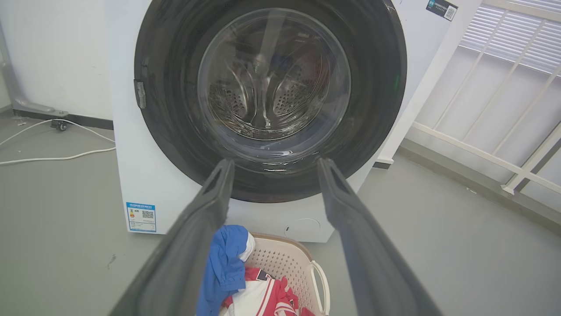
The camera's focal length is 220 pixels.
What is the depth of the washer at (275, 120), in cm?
44.1
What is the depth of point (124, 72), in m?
0.373
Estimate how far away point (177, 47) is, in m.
0.346
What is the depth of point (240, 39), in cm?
38.9
